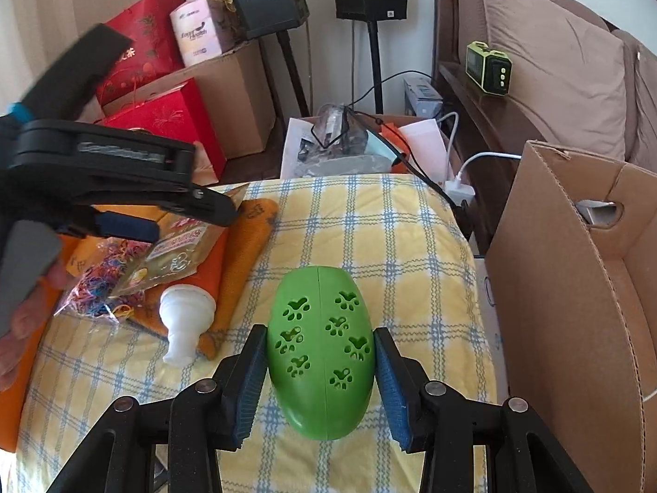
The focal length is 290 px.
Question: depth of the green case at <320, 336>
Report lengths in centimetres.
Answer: About 10.5 centimetres.

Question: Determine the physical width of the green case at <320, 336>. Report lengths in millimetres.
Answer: About 42 millimetres.

